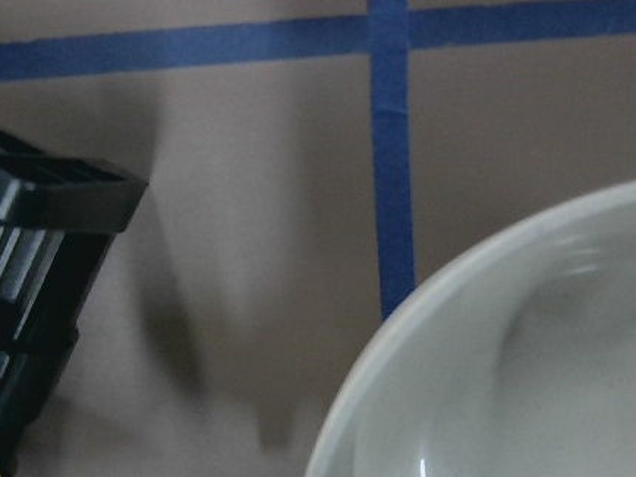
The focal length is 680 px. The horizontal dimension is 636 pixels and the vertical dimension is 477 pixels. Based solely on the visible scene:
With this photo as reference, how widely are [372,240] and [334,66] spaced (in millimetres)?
48

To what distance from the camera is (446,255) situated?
0.192 meters

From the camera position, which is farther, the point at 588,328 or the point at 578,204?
the point at 588,328

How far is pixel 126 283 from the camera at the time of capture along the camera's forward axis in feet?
0.616

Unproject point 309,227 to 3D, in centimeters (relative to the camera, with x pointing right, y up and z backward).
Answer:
(-0.2, 0.3, -18.9)

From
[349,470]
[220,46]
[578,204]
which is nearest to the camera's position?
[578,204]

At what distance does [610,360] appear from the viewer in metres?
0.191

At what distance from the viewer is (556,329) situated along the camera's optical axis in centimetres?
18.7

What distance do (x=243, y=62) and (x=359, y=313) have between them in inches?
2.97

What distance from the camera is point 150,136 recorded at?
0.185 metres

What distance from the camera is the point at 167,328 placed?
0.189m

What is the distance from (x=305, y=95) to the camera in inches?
7.31

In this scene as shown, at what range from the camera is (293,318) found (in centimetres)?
19.1

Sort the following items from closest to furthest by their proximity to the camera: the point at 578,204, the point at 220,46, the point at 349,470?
the point at 578,204
the point at 349,470
the point at 220,46

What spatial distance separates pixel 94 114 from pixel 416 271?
0.098 m

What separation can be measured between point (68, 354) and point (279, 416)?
6.2 centimetres

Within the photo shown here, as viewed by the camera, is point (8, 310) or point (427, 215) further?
point (427, 215)

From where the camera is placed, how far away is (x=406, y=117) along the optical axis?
0.187m

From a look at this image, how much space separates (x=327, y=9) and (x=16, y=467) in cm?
15.1

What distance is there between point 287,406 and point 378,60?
99mm

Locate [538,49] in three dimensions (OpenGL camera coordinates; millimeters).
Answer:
(59, 51, -188)

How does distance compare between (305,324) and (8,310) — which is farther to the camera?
(305,324)

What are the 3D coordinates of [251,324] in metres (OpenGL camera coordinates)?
(-0.019, -0.024, -0.190)
